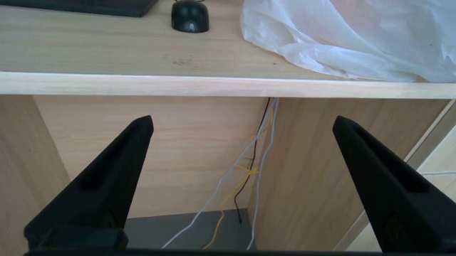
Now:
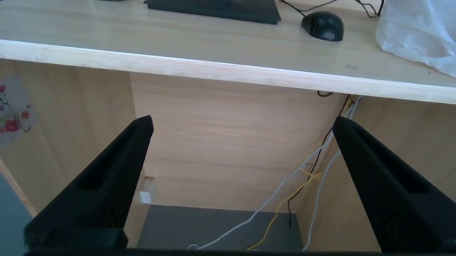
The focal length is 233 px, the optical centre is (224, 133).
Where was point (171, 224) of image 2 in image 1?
hidden
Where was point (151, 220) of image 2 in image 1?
hidden
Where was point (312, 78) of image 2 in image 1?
[112, 80]
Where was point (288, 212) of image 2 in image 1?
[236, 208]
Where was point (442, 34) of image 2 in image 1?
[284, 20]
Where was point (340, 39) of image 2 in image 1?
[205, 30]
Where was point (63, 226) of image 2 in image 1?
on the gripper
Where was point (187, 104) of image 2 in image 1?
[104, 109]
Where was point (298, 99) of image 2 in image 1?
hidden
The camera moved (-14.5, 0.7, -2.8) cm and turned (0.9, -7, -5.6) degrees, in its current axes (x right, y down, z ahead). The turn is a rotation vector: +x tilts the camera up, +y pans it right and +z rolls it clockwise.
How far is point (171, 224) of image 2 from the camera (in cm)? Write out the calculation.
In image 1: hidden, so can't triangulate
Depth by eye ≈ 106.5 cm
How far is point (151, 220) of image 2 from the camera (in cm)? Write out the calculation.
In image 1: hidden, so can't triangulate
Depth by eye ≈ 107.2 cm
